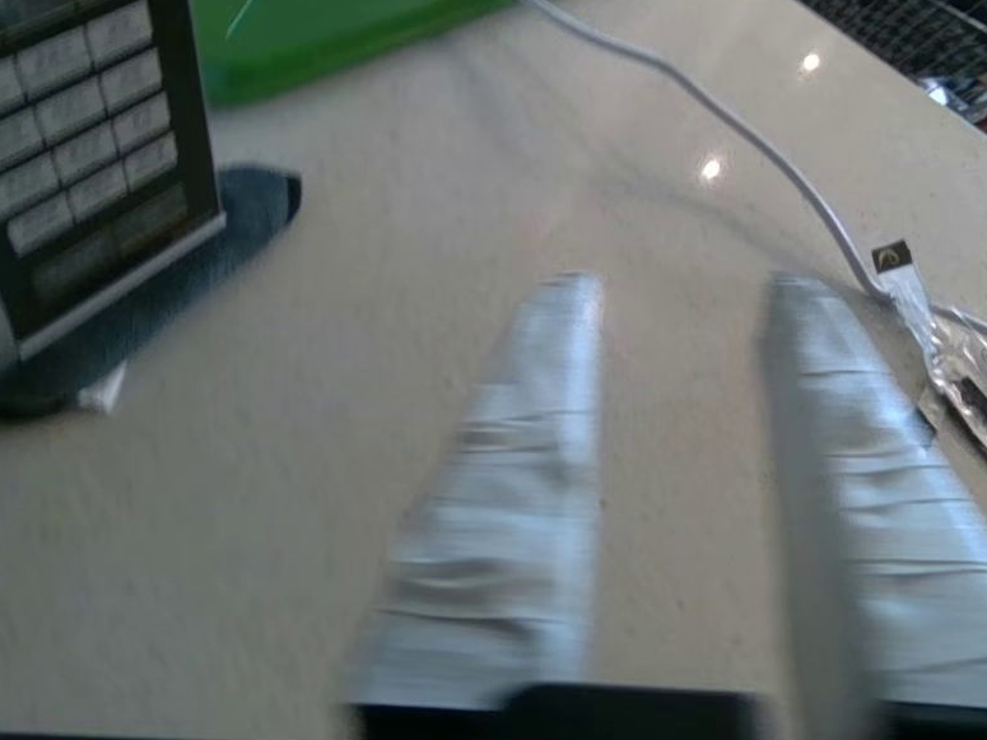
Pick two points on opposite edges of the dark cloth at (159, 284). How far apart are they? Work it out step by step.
Actual size ≈ 16.1 cm
Opposite edges: (15, 418), (281, 173)
Size in pixels = √((281 − 15)² + (418 − 173)²) = 362 px
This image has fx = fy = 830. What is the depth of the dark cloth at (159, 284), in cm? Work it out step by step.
Distance from the camera = focal length × actual size / size in pixels = 830 × 16.1 / 362 = 36.9 cm
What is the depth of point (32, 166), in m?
0.267
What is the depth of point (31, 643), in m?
0.299
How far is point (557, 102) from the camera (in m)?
0.517
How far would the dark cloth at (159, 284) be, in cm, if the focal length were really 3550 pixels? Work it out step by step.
Distance from the camera = focal length × actual size / size in pixels = 3550 × 16.1 / 362 = 157.9 cm
